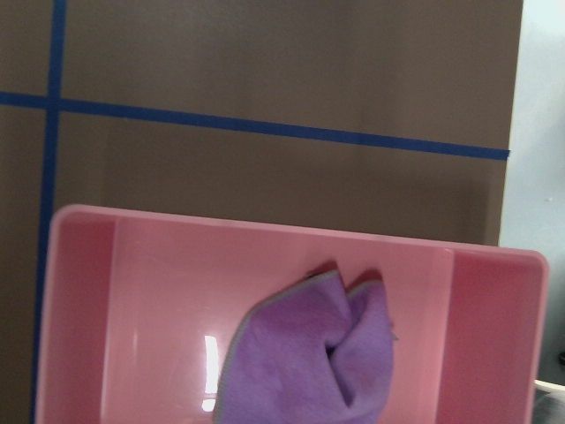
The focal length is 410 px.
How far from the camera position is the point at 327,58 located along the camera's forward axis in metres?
0.35

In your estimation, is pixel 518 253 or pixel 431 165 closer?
pixel 518 253

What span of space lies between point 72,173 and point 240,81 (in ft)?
0.52

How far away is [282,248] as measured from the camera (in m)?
0.36

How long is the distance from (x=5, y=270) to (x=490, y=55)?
1.510 feet

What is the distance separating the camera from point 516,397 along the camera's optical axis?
0.30 meters

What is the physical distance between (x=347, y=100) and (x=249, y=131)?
9.1 centimetres

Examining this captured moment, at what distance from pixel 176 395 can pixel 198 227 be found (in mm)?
146

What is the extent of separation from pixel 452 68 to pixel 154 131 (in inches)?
10.65

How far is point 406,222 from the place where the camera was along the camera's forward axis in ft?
1.23

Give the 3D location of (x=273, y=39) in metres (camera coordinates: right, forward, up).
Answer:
(-0.009, 0.348, 0.146)

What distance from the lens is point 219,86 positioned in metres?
0.34

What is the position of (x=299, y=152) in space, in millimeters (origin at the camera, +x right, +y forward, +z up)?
(14, 357, 51)

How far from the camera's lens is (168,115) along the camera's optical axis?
34.0 cm

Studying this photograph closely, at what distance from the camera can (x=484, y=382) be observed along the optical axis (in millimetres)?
332

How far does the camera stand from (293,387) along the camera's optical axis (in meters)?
0.35

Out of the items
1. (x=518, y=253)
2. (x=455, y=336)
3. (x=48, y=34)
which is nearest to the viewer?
(x=518, y=253)

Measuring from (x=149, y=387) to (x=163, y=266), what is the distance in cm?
10.5

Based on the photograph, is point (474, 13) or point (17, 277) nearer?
point (17, 277)

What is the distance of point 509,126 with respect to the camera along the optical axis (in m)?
0.38

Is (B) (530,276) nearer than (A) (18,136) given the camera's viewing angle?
Yes

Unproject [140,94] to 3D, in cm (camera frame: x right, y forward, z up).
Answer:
(-11.8, 33.7, 9.6)

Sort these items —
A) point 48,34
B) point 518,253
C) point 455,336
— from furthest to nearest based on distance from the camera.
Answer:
1. point 455,336
2. point 48,34
3. point 518,253
